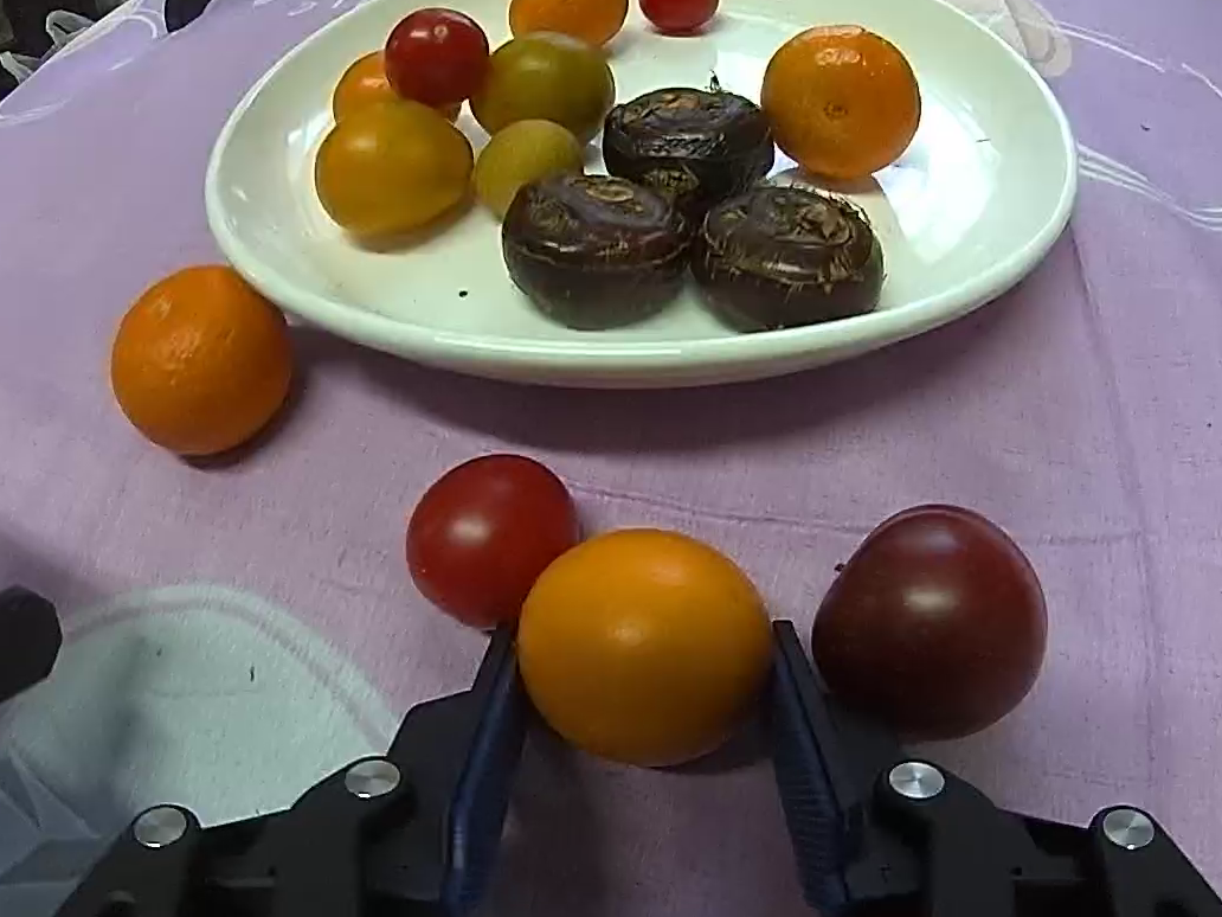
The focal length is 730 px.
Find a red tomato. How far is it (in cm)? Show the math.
Position in the image: (495, 519)
Endpoints: (433, 602), (542, 466)
Size in the image = √((542 − 433)² + (602 − 466)²) = 174 px
True size ≈ 3.0 cm
Distance = focal length × true size / size in the image = 730 × 3.0 / 174 = 12.6 cm
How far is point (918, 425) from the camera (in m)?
0.153
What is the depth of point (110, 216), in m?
0.221
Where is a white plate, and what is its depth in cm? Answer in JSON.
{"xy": [982, 193], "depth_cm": 18.2}
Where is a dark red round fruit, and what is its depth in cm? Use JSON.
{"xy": [928, 632], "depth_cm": 9.6}
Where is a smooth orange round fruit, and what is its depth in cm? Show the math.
Position in the image: (645, 642)
Endpoints: (530, 590), (753, 702)
Size in the image = √((753 − 530)² + (702 − 590)²) = 250 px
True size ≈ 3.7 cm
Distance = focal length × true size / size in the image = 730 × 3.7 / 250 = 10.8 cm
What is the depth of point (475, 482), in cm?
12.2
